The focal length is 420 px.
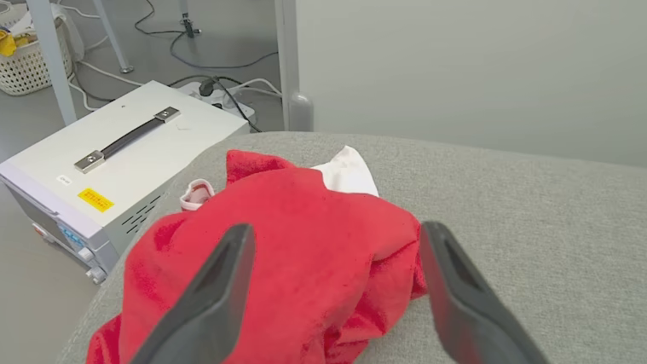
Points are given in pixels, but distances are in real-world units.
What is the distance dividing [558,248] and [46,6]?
87.7 cm

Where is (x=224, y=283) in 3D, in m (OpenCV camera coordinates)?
(-0.021, 0.021, 0.086)

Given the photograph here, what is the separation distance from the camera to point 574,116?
0.533 metres

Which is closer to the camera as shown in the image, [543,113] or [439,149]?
[439,149]

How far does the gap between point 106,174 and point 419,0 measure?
476mm

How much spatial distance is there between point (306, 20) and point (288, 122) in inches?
6.29

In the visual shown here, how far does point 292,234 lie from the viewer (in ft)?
0.609

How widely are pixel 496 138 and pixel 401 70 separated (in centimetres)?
16.4

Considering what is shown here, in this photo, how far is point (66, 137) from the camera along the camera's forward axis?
0.652 m

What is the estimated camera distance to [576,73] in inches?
19.63

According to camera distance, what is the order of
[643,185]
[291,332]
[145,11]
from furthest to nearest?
[145,11] → [643,185] → [291,332]

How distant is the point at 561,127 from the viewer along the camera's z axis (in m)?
0.549

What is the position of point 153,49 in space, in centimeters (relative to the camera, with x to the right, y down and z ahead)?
(-47.7, -37.4, 118.7)

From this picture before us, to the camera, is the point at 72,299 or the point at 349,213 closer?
the point at 349,213

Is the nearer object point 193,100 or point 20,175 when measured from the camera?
point 20,175

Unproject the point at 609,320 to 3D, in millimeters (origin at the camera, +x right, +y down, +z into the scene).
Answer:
(168, 81, 237)

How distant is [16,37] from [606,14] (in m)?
1.147

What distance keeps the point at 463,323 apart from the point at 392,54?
0.509 metres

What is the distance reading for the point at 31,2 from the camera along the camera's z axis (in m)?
0.728

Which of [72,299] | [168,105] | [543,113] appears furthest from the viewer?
[168,105]

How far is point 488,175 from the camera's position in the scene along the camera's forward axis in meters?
0.339

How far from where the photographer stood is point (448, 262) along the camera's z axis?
0.299ft

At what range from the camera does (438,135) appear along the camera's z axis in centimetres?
60.8
